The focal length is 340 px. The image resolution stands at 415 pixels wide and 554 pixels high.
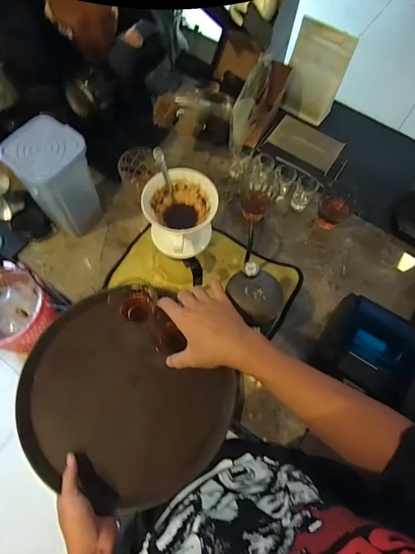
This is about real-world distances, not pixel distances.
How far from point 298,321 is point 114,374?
13.32 inches

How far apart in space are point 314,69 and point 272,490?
32.48 inches

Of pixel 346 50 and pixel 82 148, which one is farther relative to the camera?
pixel 346 50

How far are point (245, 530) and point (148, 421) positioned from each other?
0.288 meters

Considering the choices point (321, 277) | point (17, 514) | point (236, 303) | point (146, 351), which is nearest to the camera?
point (236, 303)

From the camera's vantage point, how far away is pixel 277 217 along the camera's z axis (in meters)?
0.714

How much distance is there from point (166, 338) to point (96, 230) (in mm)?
280

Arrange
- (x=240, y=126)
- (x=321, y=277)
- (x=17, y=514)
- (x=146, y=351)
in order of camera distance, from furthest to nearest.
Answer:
(x=17, y=514)
(x=240, y=126)
(x=321, y=277)
(x=146, y=351)

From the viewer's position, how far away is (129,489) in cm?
50.7

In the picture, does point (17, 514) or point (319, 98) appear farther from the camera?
point (17, 514)

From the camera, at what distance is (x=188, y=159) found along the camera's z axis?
33.06 inches

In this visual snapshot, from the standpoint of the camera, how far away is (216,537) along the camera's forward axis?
28.6cm

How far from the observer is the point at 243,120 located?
738 millimetres

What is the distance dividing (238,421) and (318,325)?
23.0 centimetres

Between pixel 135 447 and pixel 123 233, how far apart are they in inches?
15.52

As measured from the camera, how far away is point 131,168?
0.704 m

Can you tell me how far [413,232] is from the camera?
0.718 metres

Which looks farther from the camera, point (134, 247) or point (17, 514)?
point (17, 514)

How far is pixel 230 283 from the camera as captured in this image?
0.521 m

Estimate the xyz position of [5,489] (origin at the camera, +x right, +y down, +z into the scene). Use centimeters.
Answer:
(-74.7, 78.6, 125.6)

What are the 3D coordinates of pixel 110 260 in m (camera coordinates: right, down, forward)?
(-0.191, -0.032, 0.665)

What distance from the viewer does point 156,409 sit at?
553 mm

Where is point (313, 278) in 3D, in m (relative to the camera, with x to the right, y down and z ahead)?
(0.210, 0.002, 0.674)
